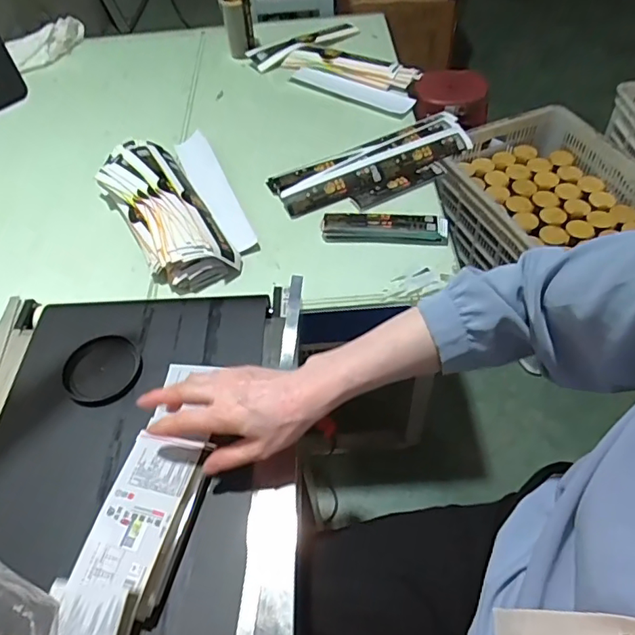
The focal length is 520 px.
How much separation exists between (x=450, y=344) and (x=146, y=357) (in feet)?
1.172

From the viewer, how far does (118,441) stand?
1.831 feet

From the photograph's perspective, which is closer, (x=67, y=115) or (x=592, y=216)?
(x=67, y=115)

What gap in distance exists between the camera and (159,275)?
2.636 feet

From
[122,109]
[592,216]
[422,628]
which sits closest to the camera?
[422,628]

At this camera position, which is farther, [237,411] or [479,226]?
[479,226]

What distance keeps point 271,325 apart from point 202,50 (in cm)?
84.3

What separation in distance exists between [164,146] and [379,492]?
0.865 meters

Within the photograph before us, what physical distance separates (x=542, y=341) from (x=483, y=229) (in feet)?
3.023

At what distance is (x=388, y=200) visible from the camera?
35.24 inches

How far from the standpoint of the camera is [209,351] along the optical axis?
0.625 metres

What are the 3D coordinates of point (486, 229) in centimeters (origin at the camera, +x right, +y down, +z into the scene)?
(42.7, -22.3, 131.1)

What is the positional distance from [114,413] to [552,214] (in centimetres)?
115.5

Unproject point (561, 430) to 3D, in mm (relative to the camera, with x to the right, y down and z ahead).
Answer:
(569, 263, 1208)

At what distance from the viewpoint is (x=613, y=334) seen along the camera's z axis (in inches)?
14.79

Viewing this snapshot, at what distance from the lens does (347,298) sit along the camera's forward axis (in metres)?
0.778

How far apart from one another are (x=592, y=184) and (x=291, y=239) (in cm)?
95.4

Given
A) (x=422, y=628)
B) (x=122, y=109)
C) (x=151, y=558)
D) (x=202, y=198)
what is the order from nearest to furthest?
(x=151, y=558)
(x=422, y=628)
(x=202, y=198)
(x=122, y=109)

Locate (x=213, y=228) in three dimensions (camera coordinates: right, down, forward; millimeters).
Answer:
(-166, -143, 830)

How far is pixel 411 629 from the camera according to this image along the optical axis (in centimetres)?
54.0

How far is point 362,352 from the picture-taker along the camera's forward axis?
48.7cm

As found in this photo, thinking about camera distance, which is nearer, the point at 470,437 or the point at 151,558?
the point at 151,558

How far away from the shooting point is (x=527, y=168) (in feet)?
4.740
